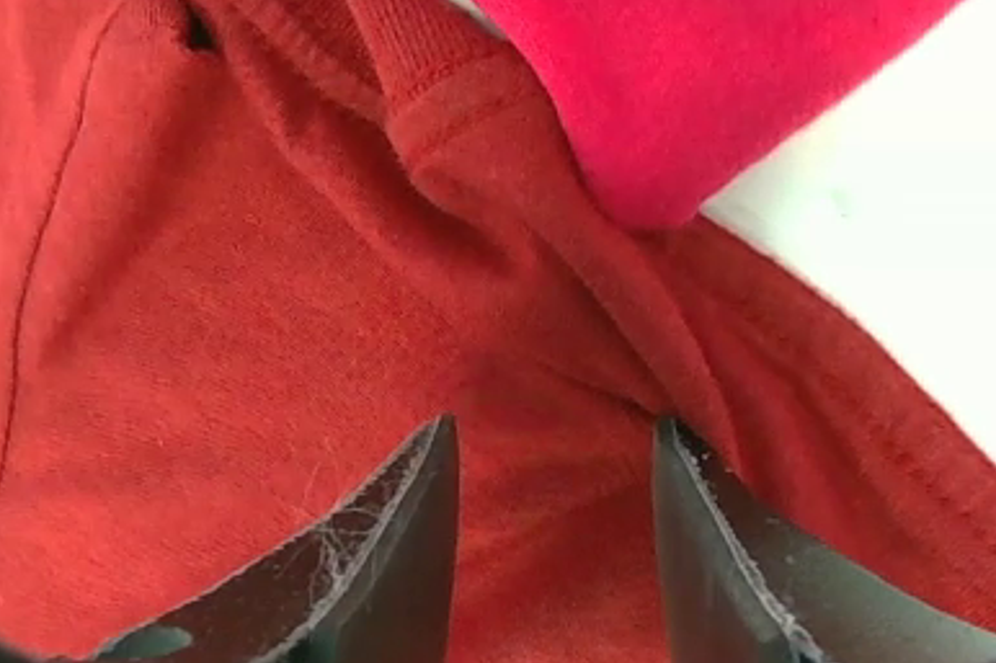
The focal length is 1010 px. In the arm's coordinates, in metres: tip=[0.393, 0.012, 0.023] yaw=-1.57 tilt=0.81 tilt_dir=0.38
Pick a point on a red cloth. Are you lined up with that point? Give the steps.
Red cloth: pixel (150, 205)
Going straight down, the gripper lands at: (579, 433)
Offset right in the picture ~ -0.078 m
Offset up in the picture ~ 0.036 m
Picture right, in the arm's axes = (cos(yaw), sin(yaw)) = (cos(-1.57), sin(-1.57)) = (0.001, -1.000)
Picture up, in the arm's axes = (-sin(yaw), cos(yaw)) = (1.000, 0.001)
Move = offset right * picture right + offset up * picture up = -0.078 * (0.001, -1.000) + 0.036 * (1.000, 0.001) = (0.036, 0.078) m
Target = tip + move = (0.393, 0.012) + (0.036, 0.078) = (0.429, 0.090) m
Distance to move = sqrt(0.036**2 + 0.078**2) = 0.086 m
Lined up (within 0.02 m)? 0.086 >= 0.02, so no
